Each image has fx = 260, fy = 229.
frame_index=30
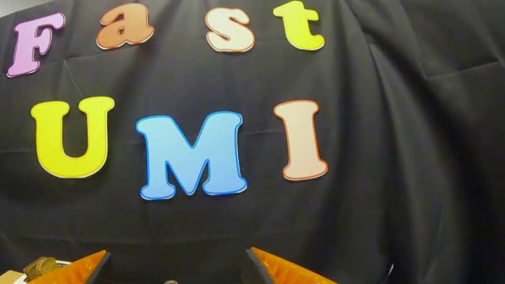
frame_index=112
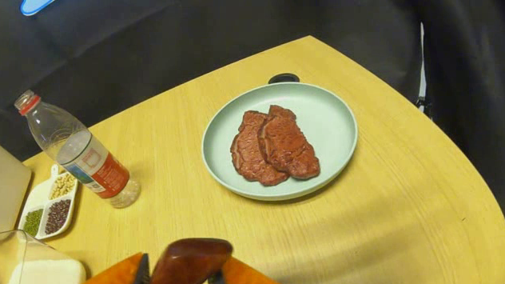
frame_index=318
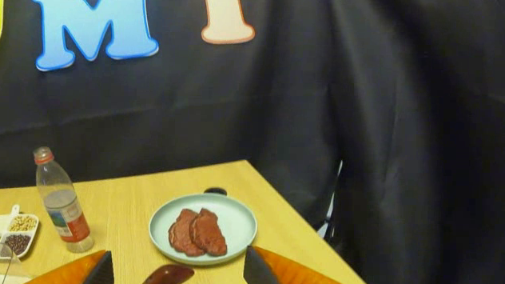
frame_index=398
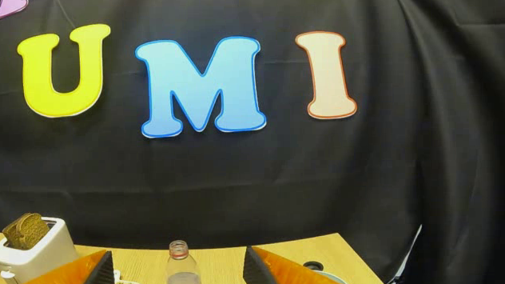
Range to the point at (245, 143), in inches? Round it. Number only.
31
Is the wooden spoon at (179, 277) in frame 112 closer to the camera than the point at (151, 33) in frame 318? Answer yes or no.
yes
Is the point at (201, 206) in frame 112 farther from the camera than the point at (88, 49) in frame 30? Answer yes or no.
no
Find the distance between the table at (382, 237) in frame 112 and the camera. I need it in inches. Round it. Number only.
9
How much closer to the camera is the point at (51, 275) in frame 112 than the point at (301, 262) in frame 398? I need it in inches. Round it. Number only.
18
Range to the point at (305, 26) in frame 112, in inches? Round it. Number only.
25
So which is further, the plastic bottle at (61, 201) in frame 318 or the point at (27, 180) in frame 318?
point at (27, 180) in frame 318
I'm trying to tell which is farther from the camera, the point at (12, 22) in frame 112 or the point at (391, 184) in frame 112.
point at (12, 22) in frame 112
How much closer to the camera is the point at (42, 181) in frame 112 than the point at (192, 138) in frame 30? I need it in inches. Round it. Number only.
18
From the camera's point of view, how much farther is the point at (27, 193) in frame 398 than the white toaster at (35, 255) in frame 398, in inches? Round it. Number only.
12
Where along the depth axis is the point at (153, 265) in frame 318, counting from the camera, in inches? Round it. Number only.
15
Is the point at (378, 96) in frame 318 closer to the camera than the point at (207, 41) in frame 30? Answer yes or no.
yes
